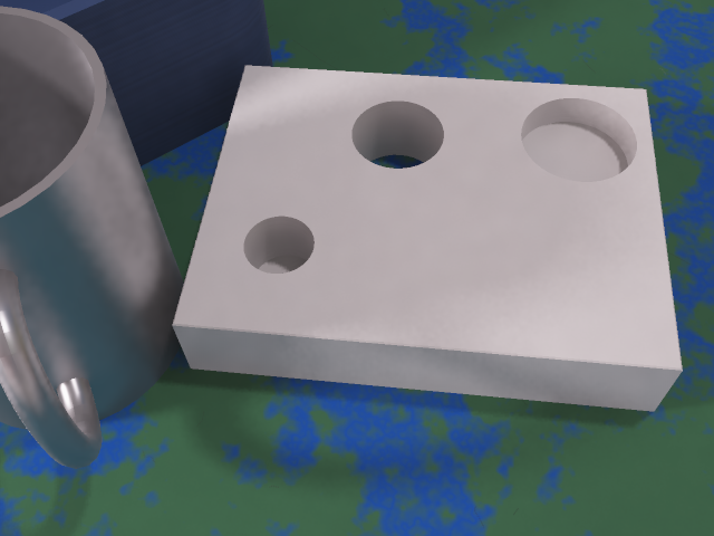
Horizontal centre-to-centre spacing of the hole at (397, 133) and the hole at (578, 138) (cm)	6.8 centimetres
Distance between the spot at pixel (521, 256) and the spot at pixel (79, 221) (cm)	14.2 centimetres
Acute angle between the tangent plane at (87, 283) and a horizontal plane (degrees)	90 degrees
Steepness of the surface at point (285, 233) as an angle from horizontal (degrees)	90 degrees
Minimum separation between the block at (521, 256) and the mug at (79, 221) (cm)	0.5 centimetres
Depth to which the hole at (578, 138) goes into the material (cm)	1.3 centimetres
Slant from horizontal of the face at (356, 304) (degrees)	0 degrees
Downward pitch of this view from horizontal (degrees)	56 degrees
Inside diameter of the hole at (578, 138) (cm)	4.3 centimetres
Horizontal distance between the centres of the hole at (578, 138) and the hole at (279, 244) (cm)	11.9 centimetres
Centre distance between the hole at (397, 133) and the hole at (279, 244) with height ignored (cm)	6.6 centimetres
